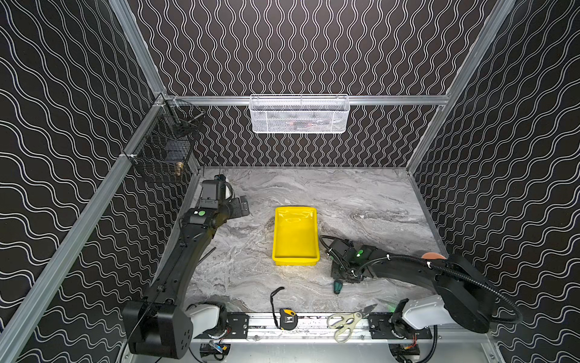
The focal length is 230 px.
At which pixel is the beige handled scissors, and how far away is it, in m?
(343, 324), 0.759 m
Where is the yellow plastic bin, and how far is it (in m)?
(296, 239), 0.971 m
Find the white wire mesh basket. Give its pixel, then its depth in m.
(309, 112), 0.612 m
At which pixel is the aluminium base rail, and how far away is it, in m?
(349, 326), 0.755 m
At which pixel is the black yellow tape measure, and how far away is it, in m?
(288, 318), 0.747 m
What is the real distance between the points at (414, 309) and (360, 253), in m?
0.20
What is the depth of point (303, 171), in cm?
122.3
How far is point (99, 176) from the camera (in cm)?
63.8
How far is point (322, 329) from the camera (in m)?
0.77
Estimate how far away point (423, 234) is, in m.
0.98
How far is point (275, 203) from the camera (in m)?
1.08
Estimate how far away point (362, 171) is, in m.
1.22
